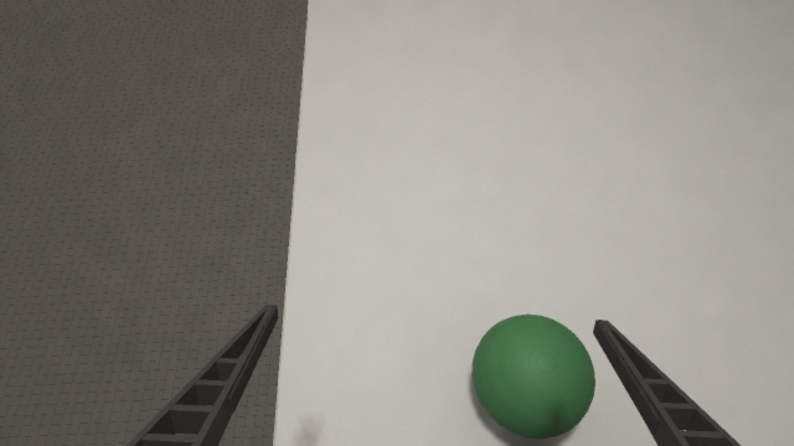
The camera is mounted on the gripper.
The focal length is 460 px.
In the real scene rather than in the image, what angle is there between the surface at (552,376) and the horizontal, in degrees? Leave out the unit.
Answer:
10
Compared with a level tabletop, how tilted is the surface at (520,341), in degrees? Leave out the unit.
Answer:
29
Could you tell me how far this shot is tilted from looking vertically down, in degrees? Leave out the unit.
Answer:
28
